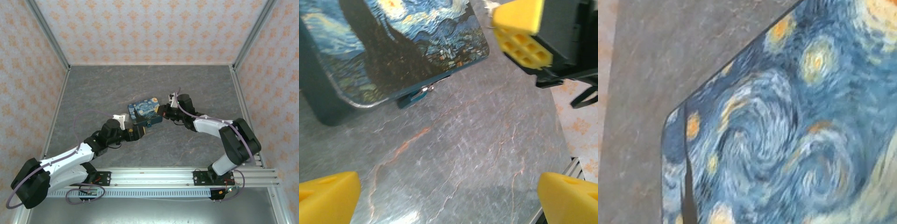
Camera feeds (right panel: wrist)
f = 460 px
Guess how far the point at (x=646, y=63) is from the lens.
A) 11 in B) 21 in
B
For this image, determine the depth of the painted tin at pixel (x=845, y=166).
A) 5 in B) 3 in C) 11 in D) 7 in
A
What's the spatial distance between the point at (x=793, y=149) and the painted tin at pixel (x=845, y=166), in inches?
1 in
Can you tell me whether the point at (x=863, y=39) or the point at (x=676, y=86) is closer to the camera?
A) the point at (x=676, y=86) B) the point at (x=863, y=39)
B
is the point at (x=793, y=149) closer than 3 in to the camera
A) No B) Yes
A
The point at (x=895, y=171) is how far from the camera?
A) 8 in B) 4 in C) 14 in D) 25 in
B
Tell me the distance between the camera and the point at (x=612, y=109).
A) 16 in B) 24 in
B
